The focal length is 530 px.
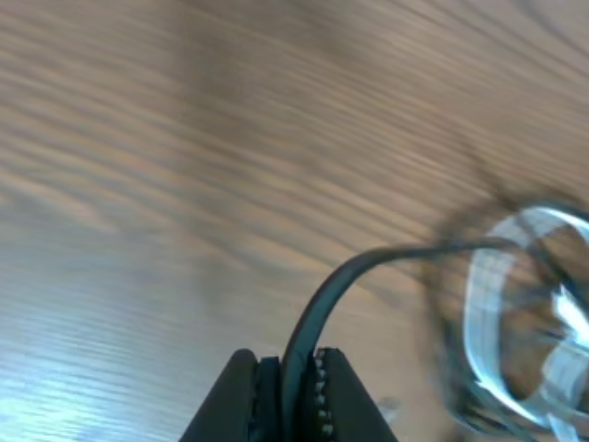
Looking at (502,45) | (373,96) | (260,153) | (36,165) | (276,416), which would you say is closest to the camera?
(276,416)

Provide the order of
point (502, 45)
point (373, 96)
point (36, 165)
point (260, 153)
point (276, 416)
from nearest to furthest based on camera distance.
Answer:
point (276, 416)
point (36, 165)
point (260, 153)
point (373, 96)
point (502, 45)

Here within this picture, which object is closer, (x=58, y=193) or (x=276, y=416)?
(x=276, y=416)

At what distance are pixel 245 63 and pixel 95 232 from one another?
13.3 cm

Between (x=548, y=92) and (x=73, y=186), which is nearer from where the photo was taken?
(x=73, y=186)

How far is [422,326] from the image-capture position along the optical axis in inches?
13.83

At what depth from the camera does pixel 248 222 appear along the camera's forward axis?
0.32 metres

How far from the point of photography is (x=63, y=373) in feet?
0.96

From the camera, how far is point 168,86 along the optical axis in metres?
0.31

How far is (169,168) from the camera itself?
0.31 metres

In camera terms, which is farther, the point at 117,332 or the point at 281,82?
the point at 281,82

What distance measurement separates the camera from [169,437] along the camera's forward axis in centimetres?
30.7

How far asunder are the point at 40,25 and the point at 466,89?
0.894 feet

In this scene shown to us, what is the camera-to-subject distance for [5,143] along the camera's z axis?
11.27 inches

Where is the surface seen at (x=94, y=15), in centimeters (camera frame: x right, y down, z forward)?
(-11.5, -11.8, 29.9)

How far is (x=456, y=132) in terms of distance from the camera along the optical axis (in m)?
0.36

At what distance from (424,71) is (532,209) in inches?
4.91

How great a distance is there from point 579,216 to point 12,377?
382 millimetres

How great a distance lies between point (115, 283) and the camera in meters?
0.30

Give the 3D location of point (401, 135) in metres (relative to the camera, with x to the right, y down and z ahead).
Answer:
(0.070, -0.057, 0.350)

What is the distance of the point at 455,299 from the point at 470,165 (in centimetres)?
9.2

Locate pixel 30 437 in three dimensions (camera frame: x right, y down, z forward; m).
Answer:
(-0.141, 0.115, 0.288)

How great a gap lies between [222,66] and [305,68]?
0.05m
